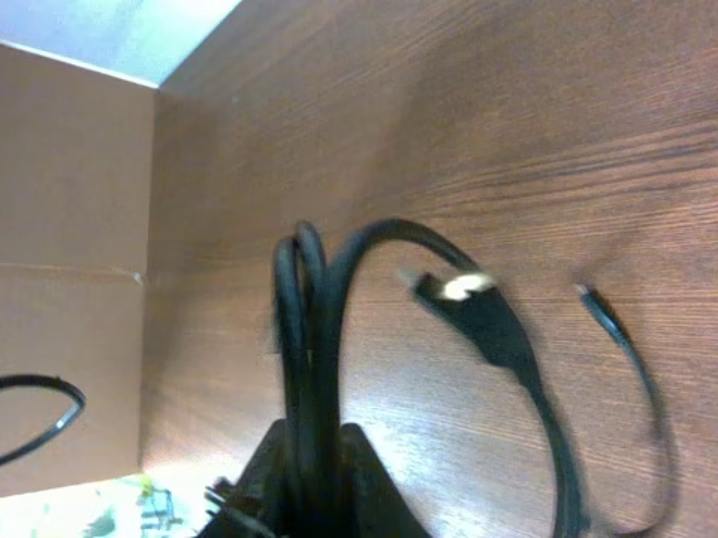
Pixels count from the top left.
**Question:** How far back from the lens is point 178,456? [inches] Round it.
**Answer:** 32 in, roughly.

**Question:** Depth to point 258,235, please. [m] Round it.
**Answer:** Point 258,235 sits about 0.66 m away.

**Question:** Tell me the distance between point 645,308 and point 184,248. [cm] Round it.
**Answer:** Estimated: 73 cm.

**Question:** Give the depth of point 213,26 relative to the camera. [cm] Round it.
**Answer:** I'd say 83 cm.

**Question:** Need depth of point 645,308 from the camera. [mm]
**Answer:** Looks like 310 mm.

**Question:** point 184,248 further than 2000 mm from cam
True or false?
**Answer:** False

